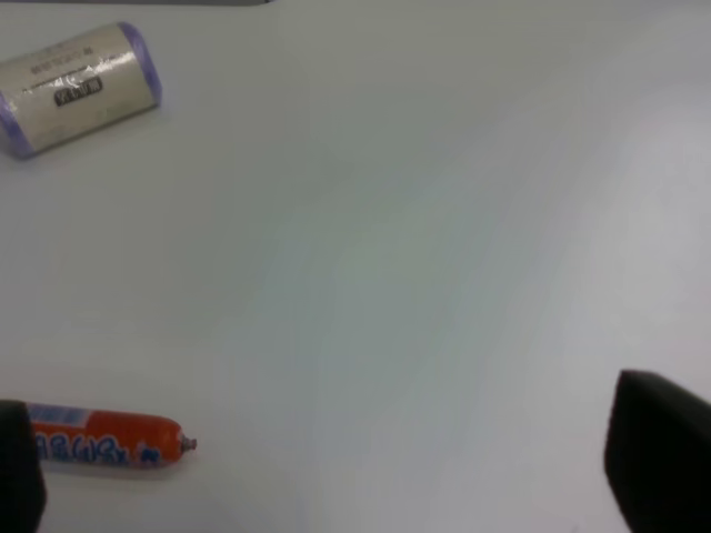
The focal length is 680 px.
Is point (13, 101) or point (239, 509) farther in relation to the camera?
point (13, 101)

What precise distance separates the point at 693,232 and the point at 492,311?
0.15m

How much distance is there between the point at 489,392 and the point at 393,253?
0.11 meters

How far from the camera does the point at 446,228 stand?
45.5cm

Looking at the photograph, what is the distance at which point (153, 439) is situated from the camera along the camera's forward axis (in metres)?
0.35

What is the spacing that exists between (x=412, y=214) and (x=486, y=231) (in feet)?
0.17

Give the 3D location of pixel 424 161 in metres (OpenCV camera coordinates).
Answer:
(0.045, -0.085, 0.489)

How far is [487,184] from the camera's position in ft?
1.56

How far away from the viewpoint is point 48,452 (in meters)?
0.35

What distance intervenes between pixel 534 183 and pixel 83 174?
1.047ft

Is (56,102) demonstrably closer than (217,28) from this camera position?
Yes

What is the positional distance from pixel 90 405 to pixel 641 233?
35.6 cm

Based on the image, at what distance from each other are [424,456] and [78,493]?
0.18 meters

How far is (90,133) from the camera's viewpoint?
0.51 metres

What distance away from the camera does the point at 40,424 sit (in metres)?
0.35

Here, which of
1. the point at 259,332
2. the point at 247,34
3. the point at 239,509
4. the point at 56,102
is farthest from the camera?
the point at 247,34

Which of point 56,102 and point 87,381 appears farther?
point 56,102

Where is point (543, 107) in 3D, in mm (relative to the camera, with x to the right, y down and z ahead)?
(136, -130, 515)

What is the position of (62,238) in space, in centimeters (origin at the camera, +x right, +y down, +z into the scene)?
(-20.0, -2.8, 45.9)

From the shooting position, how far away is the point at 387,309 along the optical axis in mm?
421

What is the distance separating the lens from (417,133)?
1.654 ft

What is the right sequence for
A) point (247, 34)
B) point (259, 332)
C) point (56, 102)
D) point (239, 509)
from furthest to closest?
point (247, 34) → point (56, 102) → point (259, 332) → point (239, 509)

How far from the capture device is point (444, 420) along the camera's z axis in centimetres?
38.0
